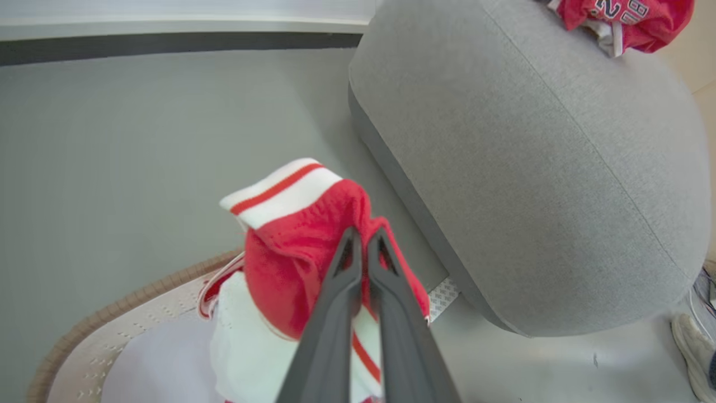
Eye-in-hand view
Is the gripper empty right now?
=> No, it is holding a piece of fabric.
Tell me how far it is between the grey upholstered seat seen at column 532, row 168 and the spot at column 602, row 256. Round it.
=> About 13 centimetres
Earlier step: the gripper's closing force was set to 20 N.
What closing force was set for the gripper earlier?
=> 20 N
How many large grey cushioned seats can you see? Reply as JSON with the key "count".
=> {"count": 1}
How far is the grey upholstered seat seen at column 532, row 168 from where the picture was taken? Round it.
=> About 31 centimetres
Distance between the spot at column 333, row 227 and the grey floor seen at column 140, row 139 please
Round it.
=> About 48 centimetres
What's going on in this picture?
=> A gripper is holding a red and white garment over a basket on a grey floor, beside a rounded grey padded seat with another red garment on it.
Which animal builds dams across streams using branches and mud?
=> The beaver
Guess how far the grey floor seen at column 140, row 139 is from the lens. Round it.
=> About 43 centimetres
